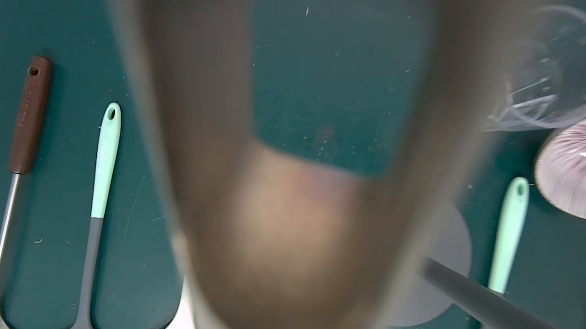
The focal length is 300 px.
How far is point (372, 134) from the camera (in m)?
0.31
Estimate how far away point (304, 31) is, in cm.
31.2
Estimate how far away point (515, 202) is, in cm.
29.5
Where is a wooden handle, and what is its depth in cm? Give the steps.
Pixel: (36, 89)
Endpoints: (18, 173), (43, 57)
Apparent size = √((43 - 18)² + (173 - 57)²) = 119 px
Real size ≈ 11.5 cm
Distance from the camera = focal length · real size / apparent size = 300 · 11.5 / 119 = 29.0 cm
